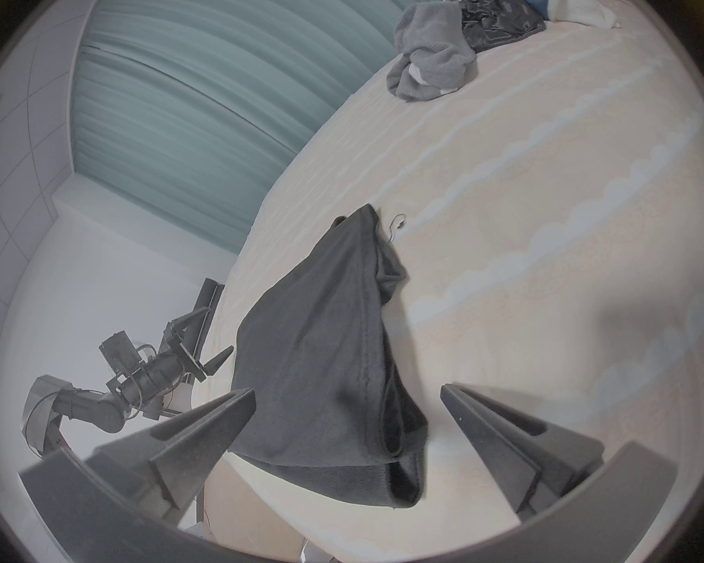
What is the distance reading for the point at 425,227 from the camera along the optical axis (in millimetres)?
152

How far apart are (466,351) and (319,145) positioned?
799mm

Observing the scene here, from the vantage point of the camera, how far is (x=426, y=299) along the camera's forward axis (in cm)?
12.7

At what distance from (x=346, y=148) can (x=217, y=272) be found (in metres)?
2.360

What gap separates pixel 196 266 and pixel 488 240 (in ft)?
8.671

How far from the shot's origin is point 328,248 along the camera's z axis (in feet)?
0.691

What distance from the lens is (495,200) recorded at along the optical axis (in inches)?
4.51

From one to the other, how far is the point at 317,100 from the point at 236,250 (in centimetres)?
191.3

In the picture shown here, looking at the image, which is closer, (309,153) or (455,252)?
(455,252)

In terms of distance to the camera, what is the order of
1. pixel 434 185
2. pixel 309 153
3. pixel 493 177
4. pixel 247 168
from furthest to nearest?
pixel 247 168, pixel 309 153, pixel 434 185, pixel 493 177

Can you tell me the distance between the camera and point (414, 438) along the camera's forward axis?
87mm

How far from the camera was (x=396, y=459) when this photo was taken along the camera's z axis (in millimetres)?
83

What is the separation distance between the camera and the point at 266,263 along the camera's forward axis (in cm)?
45.1

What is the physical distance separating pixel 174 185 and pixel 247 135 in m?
1.000

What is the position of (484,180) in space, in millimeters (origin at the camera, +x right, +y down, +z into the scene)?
(96, -73, 125)

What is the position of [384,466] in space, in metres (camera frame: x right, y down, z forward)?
(0.018, 0.097, 0.084)

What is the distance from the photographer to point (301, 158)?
0.865m

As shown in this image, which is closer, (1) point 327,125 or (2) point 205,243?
(1) point 327,125

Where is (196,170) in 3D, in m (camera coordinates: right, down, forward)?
(-1.341, -0.986, 1.383)

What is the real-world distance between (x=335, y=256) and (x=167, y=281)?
9.346 feet

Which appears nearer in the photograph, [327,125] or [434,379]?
[434,379]

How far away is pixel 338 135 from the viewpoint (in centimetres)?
50.6

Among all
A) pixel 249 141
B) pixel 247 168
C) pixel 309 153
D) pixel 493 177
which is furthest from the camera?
pixel 247 168
